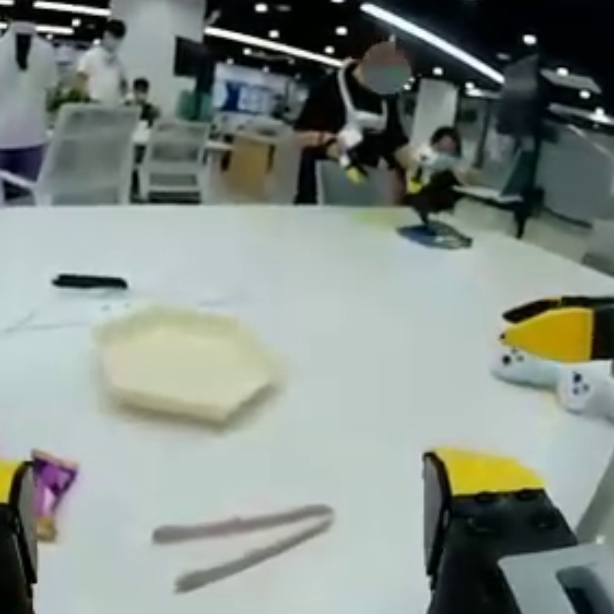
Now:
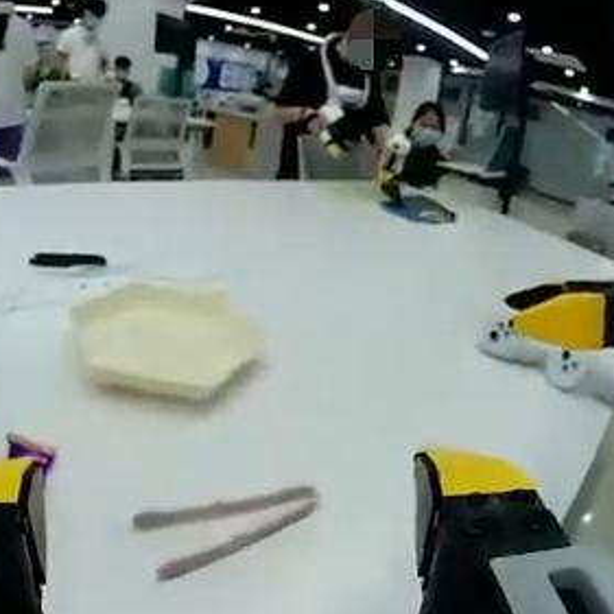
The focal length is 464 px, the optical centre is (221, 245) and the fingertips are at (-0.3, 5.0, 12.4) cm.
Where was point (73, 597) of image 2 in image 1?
[88, 605]
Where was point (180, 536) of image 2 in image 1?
[198, 550]
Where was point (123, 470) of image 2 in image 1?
[144, 487]
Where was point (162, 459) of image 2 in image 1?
[182, 477]
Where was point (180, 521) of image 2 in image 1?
[198, 536]
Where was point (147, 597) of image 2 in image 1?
[164, 608]
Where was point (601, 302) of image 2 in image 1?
[590, 317]
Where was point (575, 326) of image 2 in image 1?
[565, 340]
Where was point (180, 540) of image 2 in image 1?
[198, 554]
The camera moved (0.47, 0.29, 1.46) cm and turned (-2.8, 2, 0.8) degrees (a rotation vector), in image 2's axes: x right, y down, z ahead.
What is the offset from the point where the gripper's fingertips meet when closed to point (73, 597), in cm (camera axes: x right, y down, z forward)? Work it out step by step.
Same point in image 1: (88, 605)
Lens distortion: too large to triangulate
Depth ≈ 21.7 cm
Right of the camera ≈ -9.3 cm
Down from the camera ≈ 22.0 cm
From the fingertips = (right, down, depth) - fingertips = (-9.3, 22.0, 21.7) - (-0.3, 5.0, 12.4) = (-9.0, 17.0, 9.3) cm
If I closed now, would that point be between the fingertips? no
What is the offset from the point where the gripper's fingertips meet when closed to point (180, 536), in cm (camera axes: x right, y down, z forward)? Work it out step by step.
Same point in image 1: (198, 550)
Lens distortion: too large to triangulate
Depth ≈ 28.1 cm
Right of the camera ≈ -2.9 cm
Down from the camera ≈ 20.6 cm
From the fingertips = (right, down, depth) - fingertips = (-2.9, 20.6, 28.1) - (-0.3, 5.0, 12.4) = (-2.6, 15.6, 15.7) cm
If I closed now, would that point be between the fingertips? no
